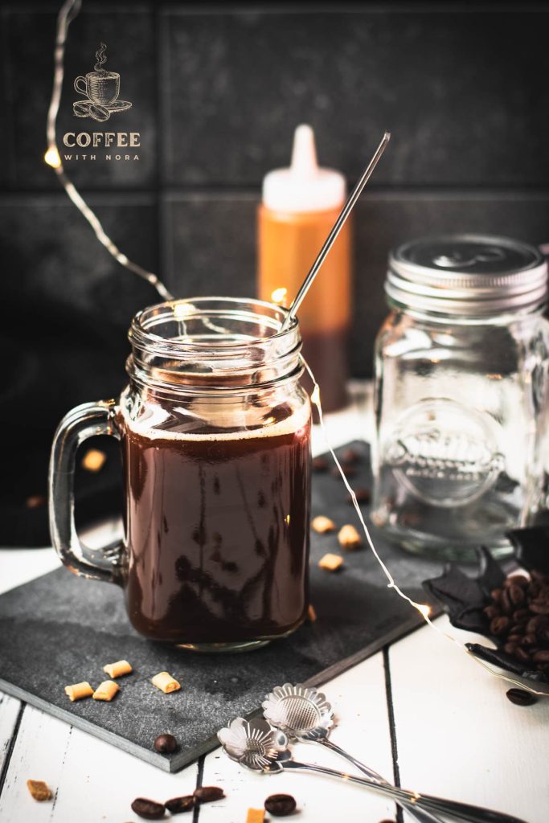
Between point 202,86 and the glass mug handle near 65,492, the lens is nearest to the glass mug handle near 65,492.
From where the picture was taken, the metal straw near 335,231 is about 24.5 inches away.
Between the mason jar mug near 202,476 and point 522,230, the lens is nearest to the mason jar mug near 202,476.
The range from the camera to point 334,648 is 25.9 inches.
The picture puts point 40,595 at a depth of 27.5 inches.
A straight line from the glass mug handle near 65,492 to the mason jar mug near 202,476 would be 2.8 inches long.
